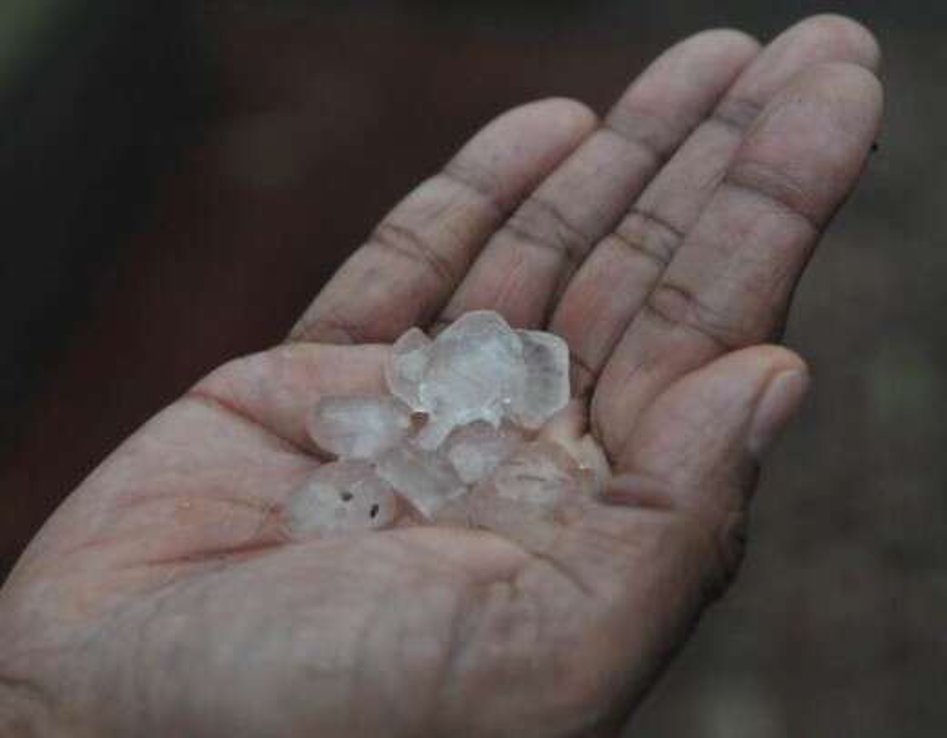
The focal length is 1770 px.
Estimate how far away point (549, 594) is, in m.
0.255
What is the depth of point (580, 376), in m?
0.314
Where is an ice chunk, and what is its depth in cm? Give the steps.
Location: (521, 498)
Edges: (443, 523), (583, 472)
Size in pixels = √((583 - 443)² + (523 - 472)²) = 149 px
True size ≈ 2.4 cm
Depth = focal length × true size / size in pixels = 1770 × 2.4 / 149 = 28.5 cm
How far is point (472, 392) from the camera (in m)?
0.317
